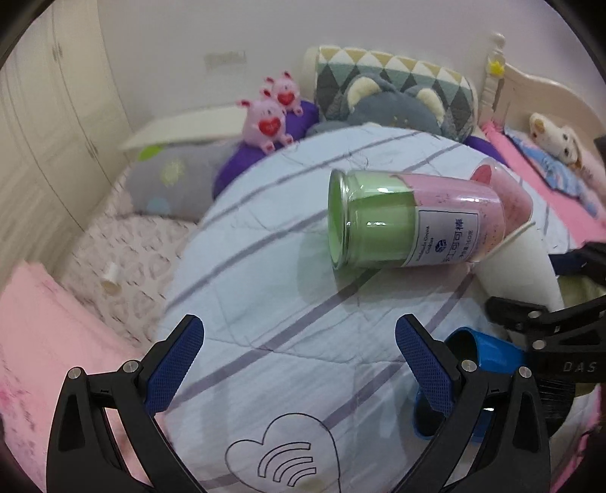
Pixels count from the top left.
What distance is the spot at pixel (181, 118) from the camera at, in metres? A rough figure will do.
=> Around 1.07 m.
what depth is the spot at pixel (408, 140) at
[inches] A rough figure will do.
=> I'd say 11 in.
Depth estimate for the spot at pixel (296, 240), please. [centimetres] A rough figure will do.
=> About 18 cm from the camera.
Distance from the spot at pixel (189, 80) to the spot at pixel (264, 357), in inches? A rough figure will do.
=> It comes to 57 in.
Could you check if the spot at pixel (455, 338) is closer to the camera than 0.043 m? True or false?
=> false
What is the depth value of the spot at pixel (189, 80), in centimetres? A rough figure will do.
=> That's 96 cm.
